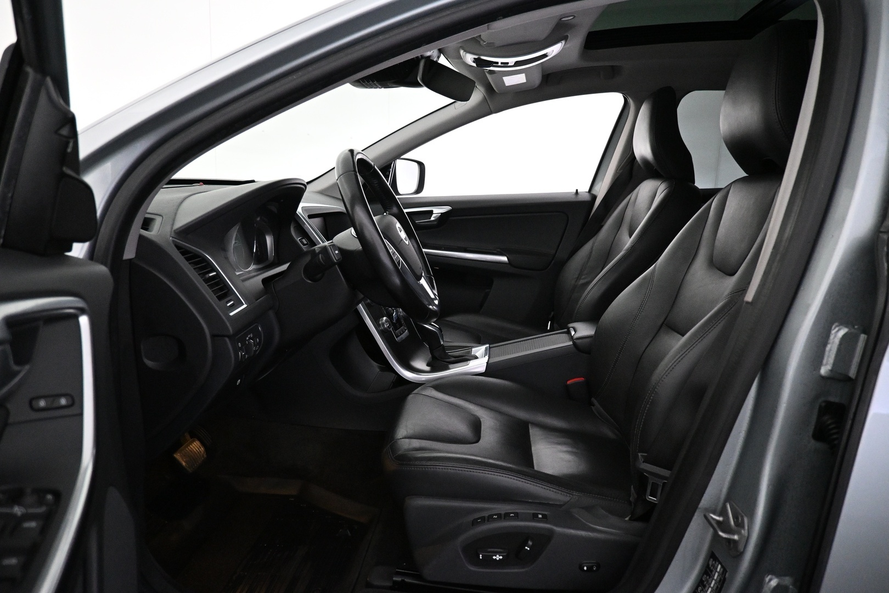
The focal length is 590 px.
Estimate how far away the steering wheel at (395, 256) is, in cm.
118.6
